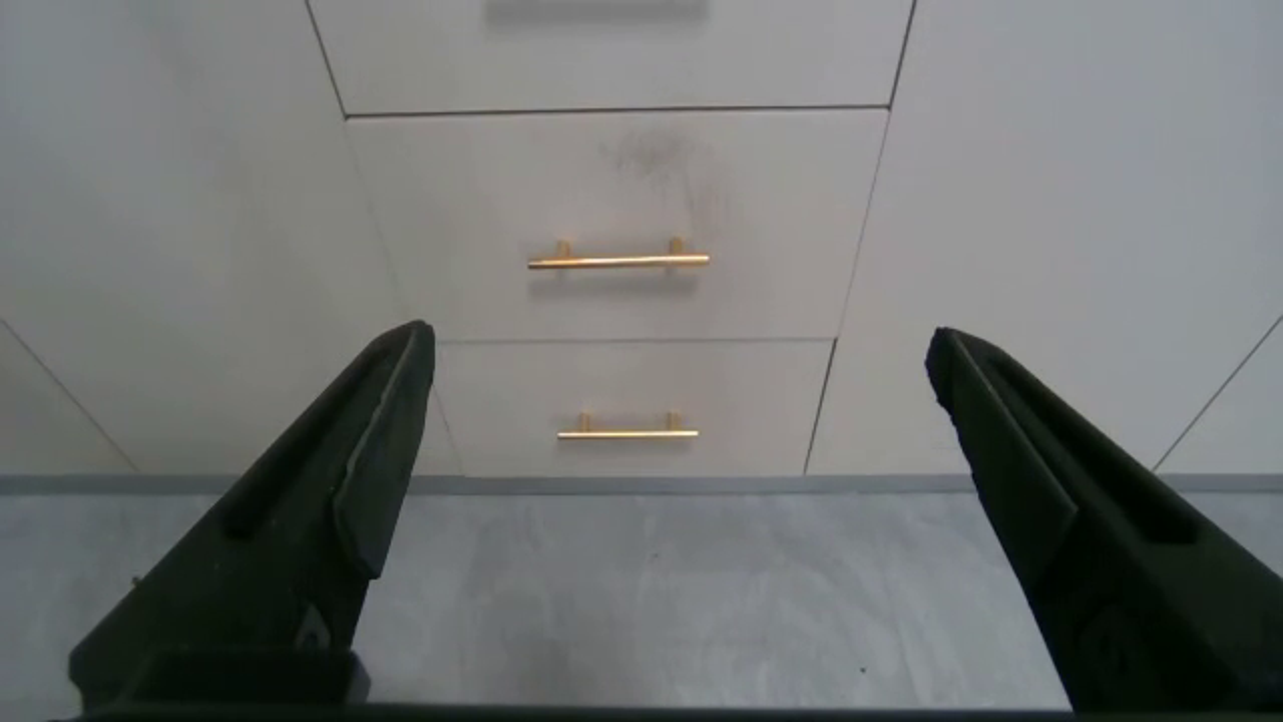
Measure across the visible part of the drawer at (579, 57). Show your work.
True size: about 40.2 cm
Endpoints: (327, 57), (899, 57)
Size in pixels = 899 - 327 = 572 px
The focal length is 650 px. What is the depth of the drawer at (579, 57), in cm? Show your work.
Distance = focal length * true size / size in pixels = 650 * 40.2 / 572 = 45.7 cm
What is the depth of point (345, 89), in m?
0.472
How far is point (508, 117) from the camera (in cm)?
48.7
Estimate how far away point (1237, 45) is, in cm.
44.8
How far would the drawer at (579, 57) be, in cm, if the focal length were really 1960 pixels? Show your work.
Distance = focal length * true size / size in pixels = 1960 * 40.2 / 572 = 137.7 cm
